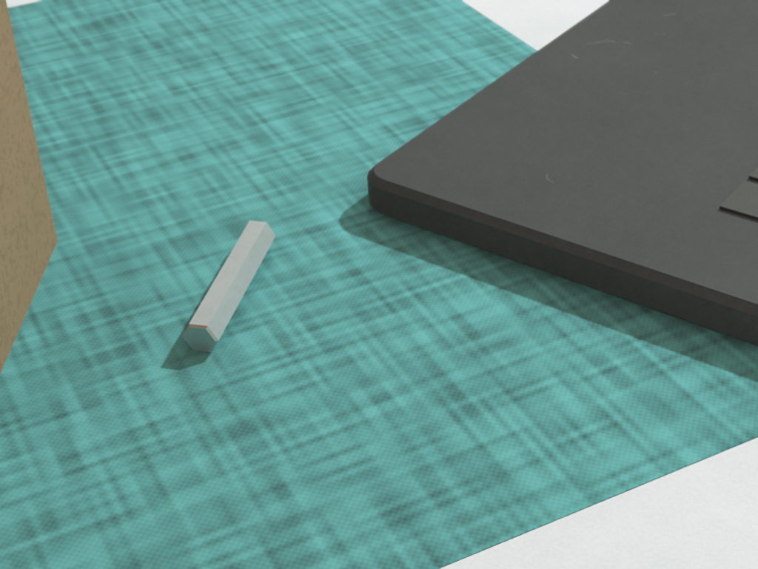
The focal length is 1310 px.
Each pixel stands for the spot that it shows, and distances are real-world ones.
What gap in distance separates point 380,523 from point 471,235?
4.18 inches

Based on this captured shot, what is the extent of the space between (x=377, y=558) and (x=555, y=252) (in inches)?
4.27

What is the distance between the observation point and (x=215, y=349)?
0.326m

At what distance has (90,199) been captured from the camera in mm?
390

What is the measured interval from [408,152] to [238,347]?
0.288 ft

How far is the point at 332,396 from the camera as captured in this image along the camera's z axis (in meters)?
0.309

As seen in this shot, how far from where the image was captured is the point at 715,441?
0.954 ft

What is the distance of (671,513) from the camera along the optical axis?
10.77 inches

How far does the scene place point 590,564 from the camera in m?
0.263

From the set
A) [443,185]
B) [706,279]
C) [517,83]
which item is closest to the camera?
[706,279]

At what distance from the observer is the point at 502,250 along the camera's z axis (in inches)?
13.84

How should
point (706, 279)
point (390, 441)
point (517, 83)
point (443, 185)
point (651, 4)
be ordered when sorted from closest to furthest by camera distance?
1. point (390, 441)
2. point (706, 279)
3. point (443, 185)
4. point (517, 83)
5. point (651, 4)

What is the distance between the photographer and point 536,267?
348 millimetres

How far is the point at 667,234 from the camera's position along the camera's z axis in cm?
33.9

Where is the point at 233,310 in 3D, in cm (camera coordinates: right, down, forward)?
(-3.7, 0.7, 33.2)

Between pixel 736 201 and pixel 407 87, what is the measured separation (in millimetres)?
135

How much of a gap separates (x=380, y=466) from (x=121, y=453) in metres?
0.059

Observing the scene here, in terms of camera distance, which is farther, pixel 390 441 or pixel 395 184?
pixel 395 184

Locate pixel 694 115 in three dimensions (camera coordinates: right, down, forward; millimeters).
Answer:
(95, -51, 393)

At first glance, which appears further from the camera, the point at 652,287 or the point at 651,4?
the point at 651,4

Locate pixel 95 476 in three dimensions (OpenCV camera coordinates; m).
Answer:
(-0.063, 0.042, 0.290)

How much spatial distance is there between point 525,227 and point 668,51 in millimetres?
119

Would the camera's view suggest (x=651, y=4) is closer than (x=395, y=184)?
No
